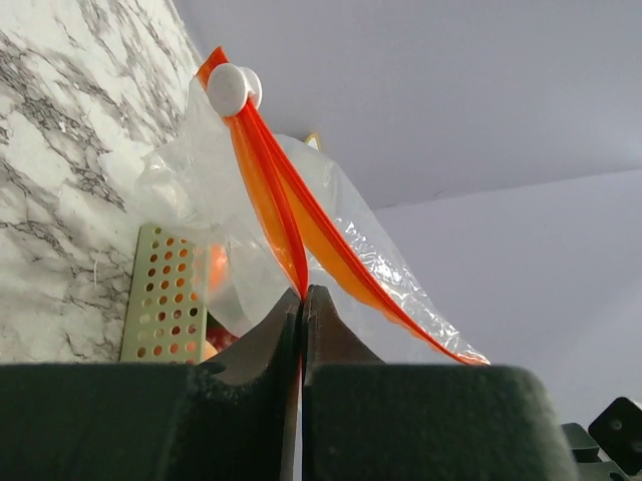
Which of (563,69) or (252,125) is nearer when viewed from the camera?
(252,125)

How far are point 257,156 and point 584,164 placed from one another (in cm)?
101.0

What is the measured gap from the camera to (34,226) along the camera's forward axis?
0.272m

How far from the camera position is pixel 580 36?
635mm

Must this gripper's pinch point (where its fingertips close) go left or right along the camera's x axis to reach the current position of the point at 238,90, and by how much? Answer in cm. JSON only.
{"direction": "left", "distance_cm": 2.0}

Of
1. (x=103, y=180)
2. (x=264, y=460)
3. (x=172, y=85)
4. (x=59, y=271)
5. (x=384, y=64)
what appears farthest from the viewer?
(x=384, y=64)

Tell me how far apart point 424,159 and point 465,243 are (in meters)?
0.223

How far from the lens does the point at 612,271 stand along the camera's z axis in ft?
2.647

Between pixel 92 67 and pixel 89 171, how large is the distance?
0.336 ft

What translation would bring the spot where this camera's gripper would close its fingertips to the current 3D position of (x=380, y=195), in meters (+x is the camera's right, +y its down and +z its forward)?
(0.149, -0.145, 0.848)

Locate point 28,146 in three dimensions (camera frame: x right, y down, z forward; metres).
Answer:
(-0.210, -0.070, 0.276)

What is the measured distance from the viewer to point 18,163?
0.266 m

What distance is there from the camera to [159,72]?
480 mm

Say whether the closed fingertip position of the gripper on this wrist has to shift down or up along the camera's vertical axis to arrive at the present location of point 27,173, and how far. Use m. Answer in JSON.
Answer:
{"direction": "up", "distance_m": 0.069}

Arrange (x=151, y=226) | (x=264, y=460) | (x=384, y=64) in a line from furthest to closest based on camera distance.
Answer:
(x=384, y=64), (x=151, y=226), (x=264, y=460)

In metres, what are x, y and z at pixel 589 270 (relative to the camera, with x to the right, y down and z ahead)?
(0.559, 0.051, 0.822)

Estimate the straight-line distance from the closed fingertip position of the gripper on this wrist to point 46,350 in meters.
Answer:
0.225

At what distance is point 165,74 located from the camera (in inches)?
19.33

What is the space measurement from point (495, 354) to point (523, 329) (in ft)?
0.262

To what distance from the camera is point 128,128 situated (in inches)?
15.69

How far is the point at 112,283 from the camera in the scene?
0.343 meters

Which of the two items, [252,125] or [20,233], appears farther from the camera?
[20,233]

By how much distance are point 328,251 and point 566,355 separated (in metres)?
0.803

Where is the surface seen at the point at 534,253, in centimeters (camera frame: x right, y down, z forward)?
(47.0, 1.6, 87.6)

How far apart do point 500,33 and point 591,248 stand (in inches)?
19.85

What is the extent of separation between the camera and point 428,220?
989mm

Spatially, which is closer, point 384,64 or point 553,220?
point 384,64
